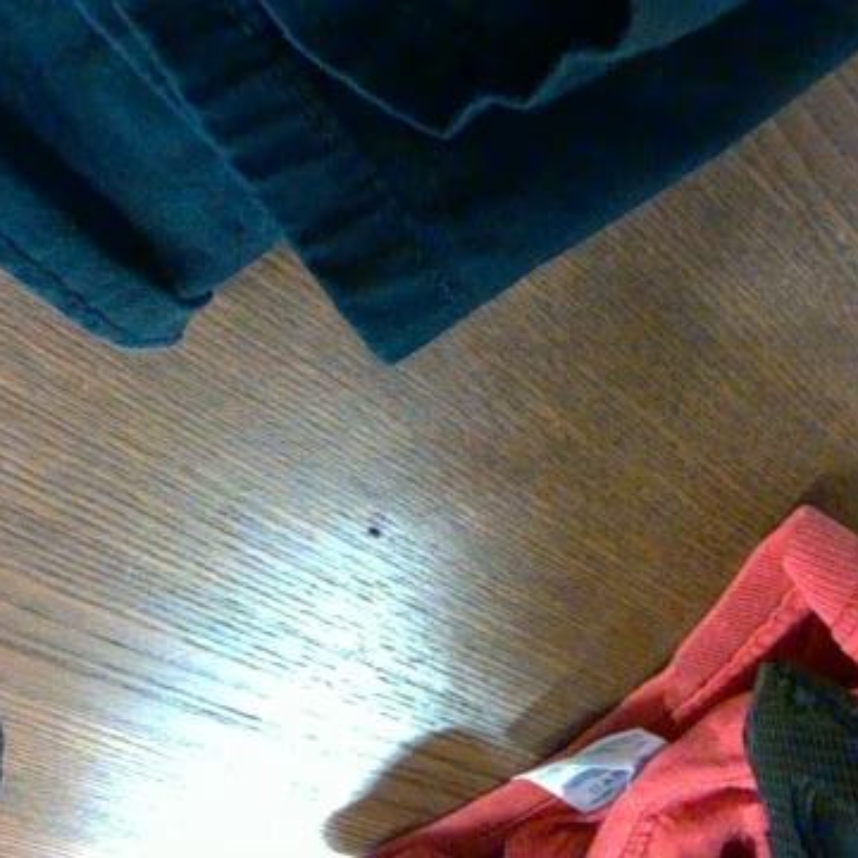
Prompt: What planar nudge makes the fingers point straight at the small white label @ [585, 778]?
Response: Right by 2.2 in and down by 3.9 in.

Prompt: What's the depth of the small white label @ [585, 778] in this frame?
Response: 8.0 in.

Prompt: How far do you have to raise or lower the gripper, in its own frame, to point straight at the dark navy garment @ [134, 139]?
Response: Up by 2.5 in.

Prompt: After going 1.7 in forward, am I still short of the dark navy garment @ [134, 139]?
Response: No.

